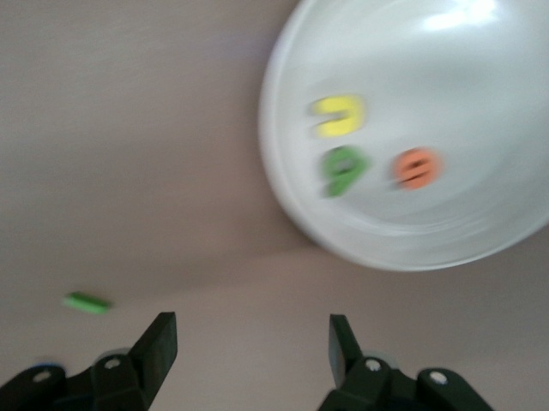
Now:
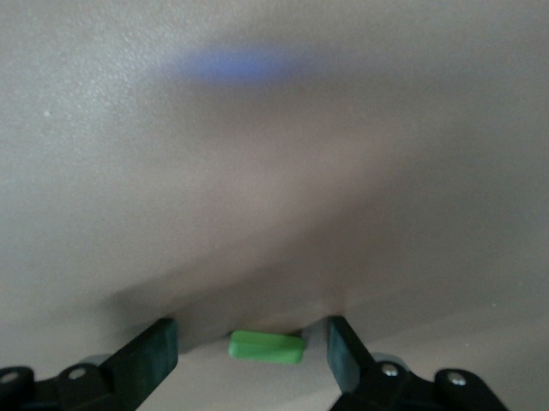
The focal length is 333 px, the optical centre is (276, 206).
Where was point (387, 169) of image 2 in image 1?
[141, 234]
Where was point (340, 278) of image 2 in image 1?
[123, 279]
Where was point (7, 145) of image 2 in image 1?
out of view
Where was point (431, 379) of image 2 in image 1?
on the gripper
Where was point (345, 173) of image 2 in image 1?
[121, 232]
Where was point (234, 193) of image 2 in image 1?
[69, 230]
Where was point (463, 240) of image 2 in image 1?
[183, 274]
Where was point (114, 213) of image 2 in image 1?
[12, 228]
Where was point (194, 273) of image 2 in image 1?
[51, 262]
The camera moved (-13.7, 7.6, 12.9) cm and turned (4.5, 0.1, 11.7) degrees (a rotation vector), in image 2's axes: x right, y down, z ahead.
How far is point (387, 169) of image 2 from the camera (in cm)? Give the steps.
Same point in image 1: (141, 234)
Lens distortion: small
With the camera's turn undone = (141, 234) rotated by (-4.5, -0.1, -11.7) degrees = (150, 288)
Shift in x = 150 - 387 = -237 px
Pixels from centre = 150 - 276 = -126 px
Depth = (focal length * move right - pixels from centre * move ahead) / shift = (333 * (-13.7) - (-126) * 12.9) / (-237) = (-4562.1 - (-1625.4)) / (-237) = -2936.7 / (-237) = 12.4 cm
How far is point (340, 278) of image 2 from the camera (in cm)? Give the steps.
Same point in image 1: (123, 279)
Lens distortion: small
With the camera's turn undone = (123, 279) rotated by (-4.5, -0.1, -11.7) degrees = (140, 337)
Shift in x = 140 - 340 = -200 px
Pixels from centre = 140 - 276 = -136 px
Depth = (focal length * move right - pixels from centre * move ahead) / shift = (333 * (-13.7) - (-136) * 12.9) / (-200) = (-4562.1 - (-1754.4)) / (-200) = -2807.7 / (-200) = 14.0 cm
